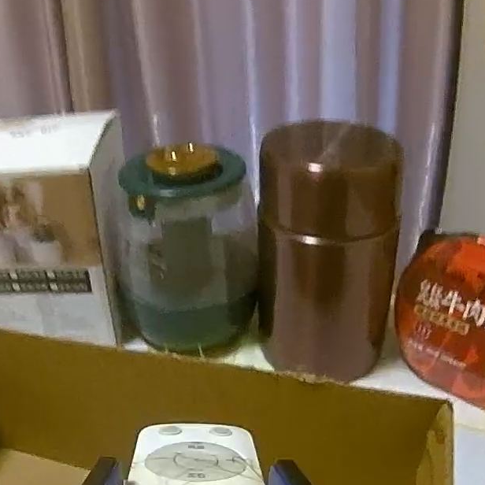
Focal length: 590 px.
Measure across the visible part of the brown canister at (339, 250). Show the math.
Real size: about 10.4 cm
Edges: (259, 246), (395, 253)
Size in the image = sqrt((395 - 259)^2 + (253 - 246)^2) = 136 px
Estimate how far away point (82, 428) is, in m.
0.389
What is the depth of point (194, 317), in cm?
48.7
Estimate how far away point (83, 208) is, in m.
0.437
